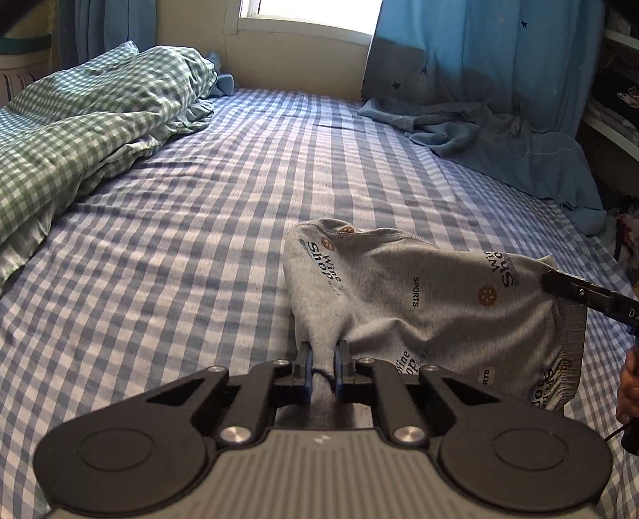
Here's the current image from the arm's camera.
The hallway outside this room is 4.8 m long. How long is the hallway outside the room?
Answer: 4.8 m
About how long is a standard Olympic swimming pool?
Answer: An Olympic swimming pool is 50 metres long.
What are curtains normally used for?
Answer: They are used to block light and give privacy.
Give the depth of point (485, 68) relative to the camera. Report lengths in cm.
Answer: 81.2 cm
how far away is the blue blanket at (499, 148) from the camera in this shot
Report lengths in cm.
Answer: 80.0 cm
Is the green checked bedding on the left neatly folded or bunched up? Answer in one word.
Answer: Bunched
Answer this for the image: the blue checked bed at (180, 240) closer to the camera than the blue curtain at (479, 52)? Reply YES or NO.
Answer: YES
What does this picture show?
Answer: A black gripper holds a grey printed garment over a bed with a checked sheet, with curtains and a window behind it.
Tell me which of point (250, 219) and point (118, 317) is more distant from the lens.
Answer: Point (250, 219)
